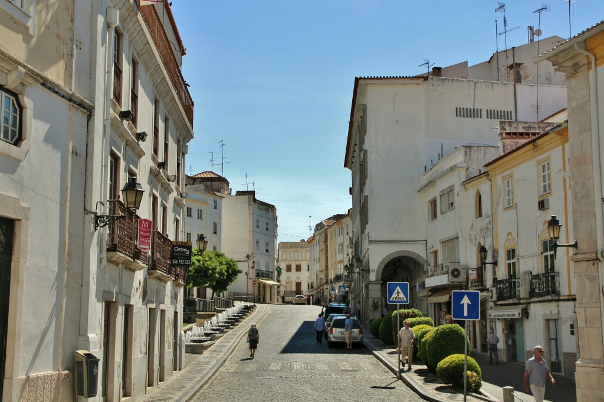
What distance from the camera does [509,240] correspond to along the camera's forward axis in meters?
28.0

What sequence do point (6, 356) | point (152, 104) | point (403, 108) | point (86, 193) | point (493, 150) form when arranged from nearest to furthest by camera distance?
point (6, 356), point (86, 193), point (152, 104), point (493, 150), point (403, 108)

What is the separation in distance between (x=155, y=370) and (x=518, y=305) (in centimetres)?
1431

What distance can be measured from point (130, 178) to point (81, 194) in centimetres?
376

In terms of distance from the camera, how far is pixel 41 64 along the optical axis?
35.7 feet

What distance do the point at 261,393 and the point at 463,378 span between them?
490 cm

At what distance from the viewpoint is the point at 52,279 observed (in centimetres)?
1098

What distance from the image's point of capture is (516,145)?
31.5m

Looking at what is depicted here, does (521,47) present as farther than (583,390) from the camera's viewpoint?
Yes

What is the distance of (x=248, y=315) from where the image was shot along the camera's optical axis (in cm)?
5009

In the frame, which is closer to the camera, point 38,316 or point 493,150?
point 38,316

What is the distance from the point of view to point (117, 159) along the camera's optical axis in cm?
1430

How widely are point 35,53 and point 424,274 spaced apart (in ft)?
105

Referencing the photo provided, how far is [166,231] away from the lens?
2108cm

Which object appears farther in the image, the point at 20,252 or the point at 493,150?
the point at 493,150

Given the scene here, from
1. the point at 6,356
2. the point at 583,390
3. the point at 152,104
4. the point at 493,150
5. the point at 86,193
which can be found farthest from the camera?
the point at 493,150

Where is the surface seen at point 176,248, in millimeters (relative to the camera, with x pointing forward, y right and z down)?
(20250, -3544, 1336)

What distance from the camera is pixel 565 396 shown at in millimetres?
17234

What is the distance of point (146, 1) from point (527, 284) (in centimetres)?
1702

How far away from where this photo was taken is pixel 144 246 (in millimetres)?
15477

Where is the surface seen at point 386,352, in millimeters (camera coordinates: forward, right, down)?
(27875, 3256, 5884)

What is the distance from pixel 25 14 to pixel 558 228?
1243 centimetres

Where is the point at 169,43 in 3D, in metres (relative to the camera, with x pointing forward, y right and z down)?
(20.70, -3.81, -4.54)
